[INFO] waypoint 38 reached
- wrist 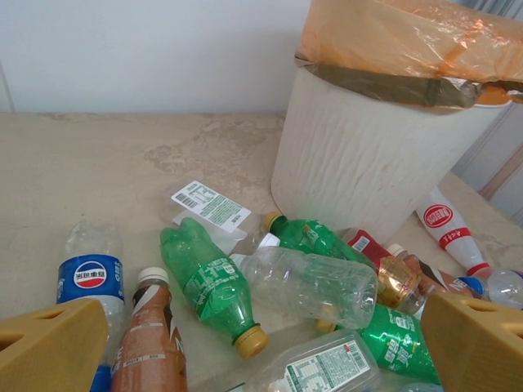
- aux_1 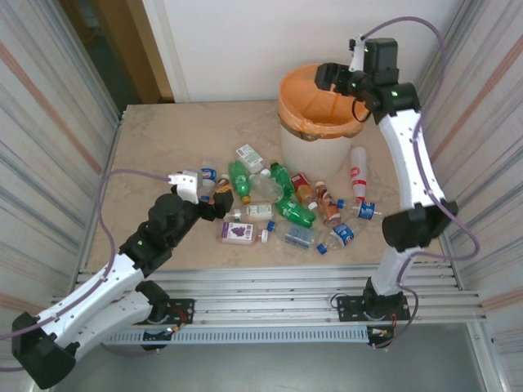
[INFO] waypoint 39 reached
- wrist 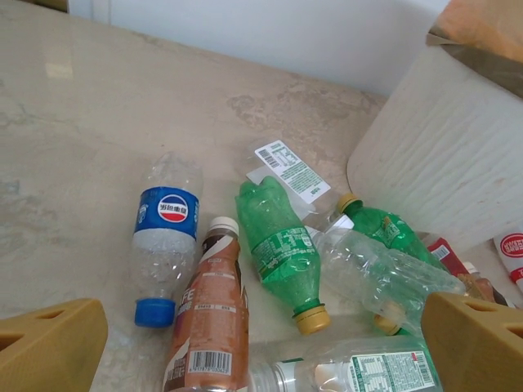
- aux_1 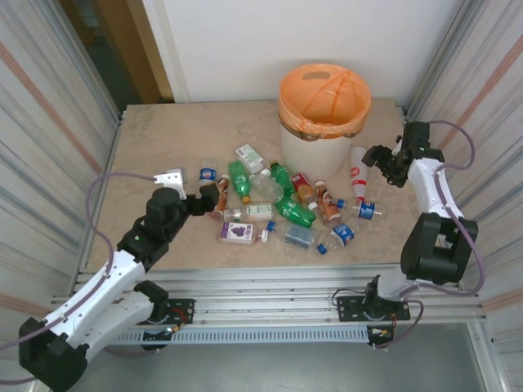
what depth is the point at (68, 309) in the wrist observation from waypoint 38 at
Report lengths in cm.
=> About 8.4 cm
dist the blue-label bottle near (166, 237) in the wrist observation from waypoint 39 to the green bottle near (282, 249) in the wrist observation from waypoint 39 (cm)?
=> About 10.3 cm
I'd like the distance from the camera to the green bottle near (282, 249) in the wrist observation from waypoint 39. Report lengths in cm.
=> About 29.2 cm
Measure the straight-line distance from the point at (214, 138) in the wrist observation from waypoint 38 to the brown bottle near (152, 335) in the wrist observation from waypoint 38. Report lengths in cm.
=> About 41.1 cm
